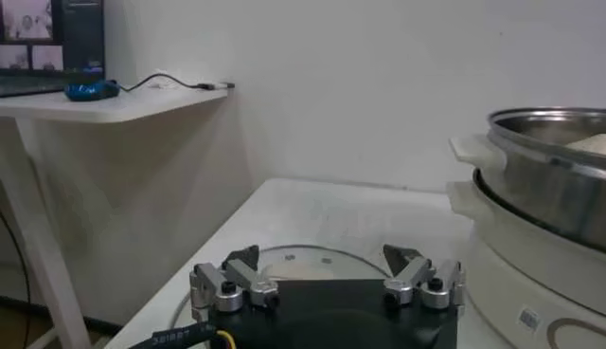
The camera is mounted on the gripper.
| the steamer at 548,191 camera depth | 25.8cm |
| the small barcode-like sticker at 528,320 depth (from camera) | 29.0cm |
| depth excess of the spot at pixel 436,75 over the spot at pixel 481,203 | 28.4cm |
| range to the spot at pixel 525,43 | 55.7cm |
